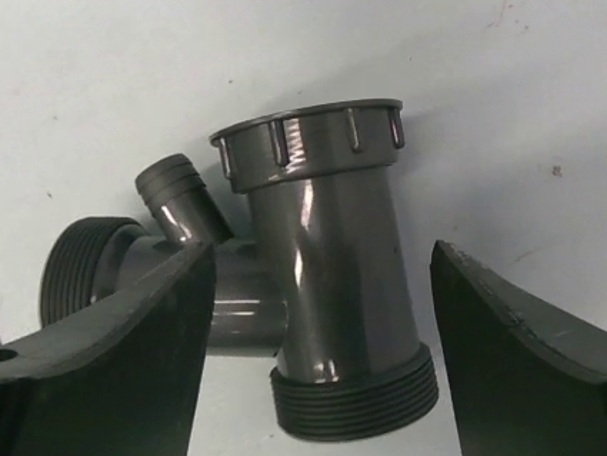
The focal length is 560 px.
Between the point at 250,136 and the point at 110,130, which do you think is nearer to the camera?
the point at 250,136

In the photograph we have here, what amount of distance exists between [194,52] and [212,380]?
14.0 centimetres

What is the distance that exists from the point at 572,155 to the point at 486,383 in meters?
0.146

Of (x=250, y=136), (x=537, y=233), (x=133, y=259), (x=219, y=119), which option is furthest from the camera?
(x=219, y=119)

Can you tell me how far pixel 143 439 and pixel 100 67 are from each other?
0.196 metres

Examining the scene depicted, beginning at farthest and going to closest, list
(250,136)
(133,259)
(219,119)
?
(219,119), (133,259), (250,136)

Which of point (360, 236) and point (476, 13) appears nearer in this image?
point (360, 236)

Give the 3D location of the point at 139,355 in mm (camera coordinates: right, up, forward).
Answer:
(-27, -21, 94)

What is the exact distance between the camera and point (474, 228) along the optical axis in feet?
0.726

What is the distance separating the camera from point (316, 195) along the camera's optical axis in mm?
174

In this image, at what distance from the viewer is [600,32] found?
215 mm

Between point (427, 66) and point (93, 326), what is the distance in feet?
0.586

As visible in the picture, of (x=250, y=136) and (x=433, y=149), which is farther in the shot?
(x=433, y=149)

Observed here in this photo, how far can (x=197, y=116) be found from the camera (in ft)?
0.790

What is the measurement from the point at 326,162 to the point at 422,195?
68 mm

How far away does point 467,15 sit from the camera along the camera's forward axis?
0.733 feet

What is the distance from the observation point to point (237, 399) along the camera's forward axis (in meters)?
0.235

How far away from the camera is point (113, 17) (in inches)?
9.77

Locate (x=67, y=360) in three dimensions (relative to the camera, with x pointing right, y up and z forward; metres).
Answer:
(-0.031, -0.018, 0.076)

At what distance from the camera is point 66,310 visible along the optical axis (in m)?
0.188

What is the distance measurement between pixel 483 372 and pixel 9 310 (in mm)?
221

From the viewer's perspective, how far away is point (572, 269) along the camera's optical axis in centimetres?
21.5

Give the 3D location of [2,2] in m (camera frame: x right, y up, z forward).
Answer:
(-0.140, 0.105, 0.257)
